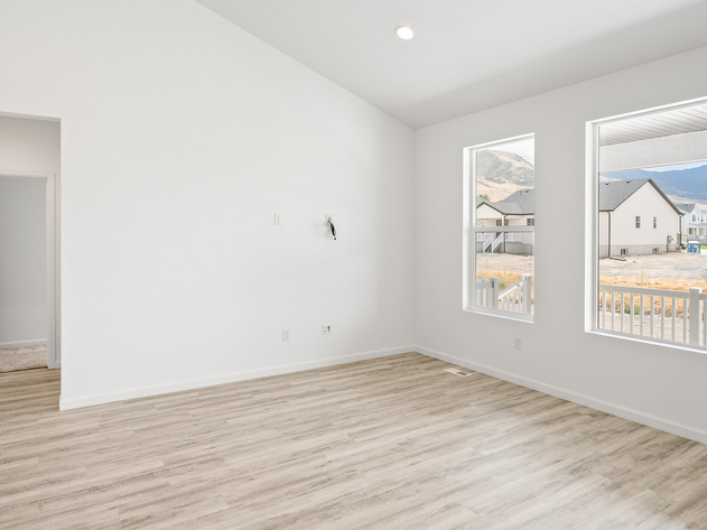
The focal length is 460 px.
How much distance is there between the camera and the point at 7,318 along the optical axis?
5726mm

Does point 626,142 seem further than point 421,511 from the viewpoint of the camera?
Yes

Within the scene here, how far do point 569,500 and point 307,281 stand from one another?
3066mm

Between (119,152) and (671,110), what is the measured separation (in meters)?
4.36

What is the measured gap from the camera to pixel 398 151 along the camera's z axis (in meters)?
5.53

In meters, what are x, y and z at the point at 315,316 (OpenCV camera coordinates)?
(-0.43, 0.54, 5.00)

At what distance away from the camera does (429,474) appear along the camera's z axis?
2801mm

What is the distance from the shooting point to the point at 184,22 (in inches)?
158

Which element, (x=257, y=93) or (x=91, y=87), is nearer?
(x=91, y=87)

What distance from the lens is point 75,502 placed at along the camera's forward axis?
2430mm

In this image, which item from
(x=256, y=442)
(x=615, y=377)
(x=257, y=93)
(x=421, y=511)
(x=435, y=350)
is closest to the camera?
(x=421, y=511)

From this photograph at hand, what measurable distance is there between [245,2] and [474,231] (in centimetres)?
323

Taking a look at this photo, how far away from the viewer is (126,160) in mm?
3806

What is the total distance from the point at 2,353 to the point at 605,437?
6356 mm

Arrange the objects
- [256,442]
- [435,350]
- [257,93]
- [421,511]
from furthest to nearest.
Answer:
1. [435,350]
2. [257,93]
3. [256,442]
4. [421,511]

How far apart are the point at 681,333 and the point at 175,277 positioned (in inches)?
164

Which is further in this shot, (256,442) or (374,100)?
(374,100)

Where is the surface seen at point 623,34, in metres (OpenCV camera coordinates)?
(1.87, -1.62, 3.21)

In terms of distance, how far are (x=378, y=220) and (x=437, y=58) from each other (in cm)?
196

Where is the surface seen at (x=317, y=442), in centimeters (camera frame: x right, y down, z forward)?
(-26, 120, 321)

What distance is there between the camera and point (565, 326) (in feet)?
13.5

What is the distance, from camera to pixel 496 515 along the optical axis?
7.89 ft

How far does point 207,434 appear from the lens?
10.8 feet
